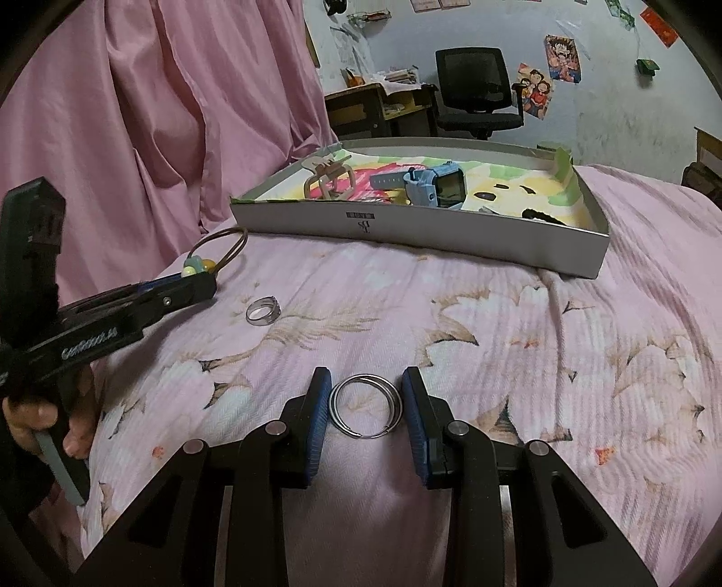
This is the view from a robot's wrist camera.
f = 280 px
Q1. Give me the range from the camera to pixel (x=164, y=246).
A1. It's roughly 40.9 cm from the lens.

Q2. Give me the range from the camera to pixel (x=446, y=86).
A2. It's roughly 128.6 cm from the lens.

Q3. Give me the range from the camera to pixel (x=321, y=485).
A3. It's roughly 8.3 cm from the lens.

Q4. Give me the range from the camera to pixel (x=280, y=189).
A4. It's roughly 32.3 cm from the lens.

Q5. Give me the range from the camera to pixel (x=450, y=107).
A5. It's roughly 140.2 cm from the lens.

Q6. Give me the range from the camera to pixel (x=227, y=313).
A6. It's roughly 15.9 cm from the lens.

